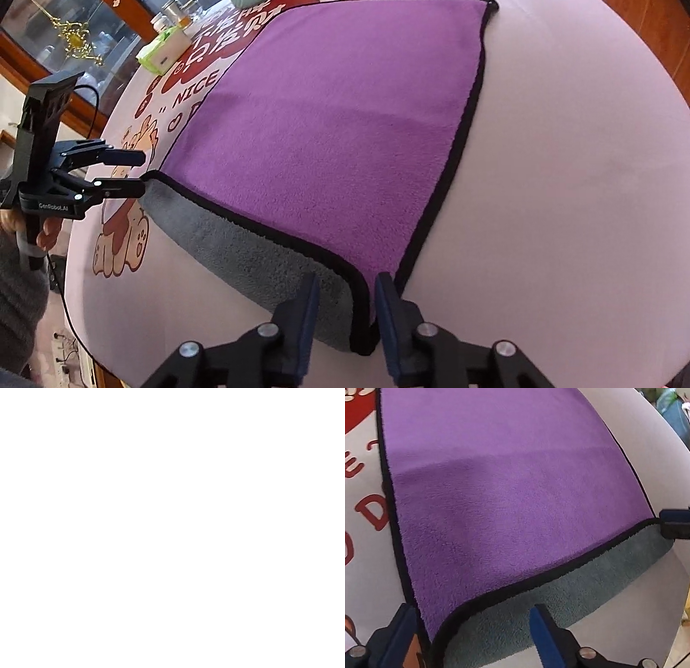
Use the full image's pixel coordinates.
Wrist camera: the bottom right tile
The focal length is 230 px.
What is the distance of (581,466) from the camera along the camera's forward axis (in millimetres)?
233

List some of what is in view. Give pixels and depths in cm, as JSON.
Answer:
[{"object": "towel", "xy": [508, 468], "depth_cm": 19.7}]

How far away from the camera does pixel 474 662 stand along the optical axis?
0.121 metres

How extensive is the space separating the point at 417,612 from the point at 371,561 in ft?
0.166

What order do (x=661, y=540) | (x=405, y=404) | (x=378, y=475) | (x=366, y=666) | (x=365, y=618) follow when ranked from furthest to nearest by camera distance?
(x=661, y=540)
(x=405, y=404)
(x=378, y=475)
(x=365, y=618)
(x=366, y=666)

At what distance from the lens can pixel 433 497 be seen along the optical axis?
16.3 centimetres

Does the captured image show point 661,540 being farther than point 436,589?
Yes

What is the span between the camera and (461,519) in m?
0.165

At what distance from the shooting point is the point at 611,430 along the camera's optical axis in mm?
298

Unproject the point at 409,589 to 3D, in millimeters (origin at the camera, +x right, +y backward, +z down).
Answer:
(-72, -135, 41)

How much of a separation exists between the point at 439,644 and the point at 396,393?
9.68 inches

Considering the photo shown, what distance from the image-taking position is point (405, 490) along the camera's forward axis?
0.515 ft

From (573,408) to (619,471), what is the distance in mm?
104

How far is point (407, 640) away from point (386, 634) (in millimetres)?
15

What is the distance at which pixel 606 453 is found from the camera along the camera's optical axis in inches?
10.30

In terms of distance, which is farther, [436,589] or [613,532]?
[613,532]

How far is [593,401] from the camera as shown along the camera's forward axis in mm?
318

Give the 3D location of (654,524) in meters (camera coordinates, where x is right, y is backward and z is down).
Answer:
(0.166, -0.234, -0.009)
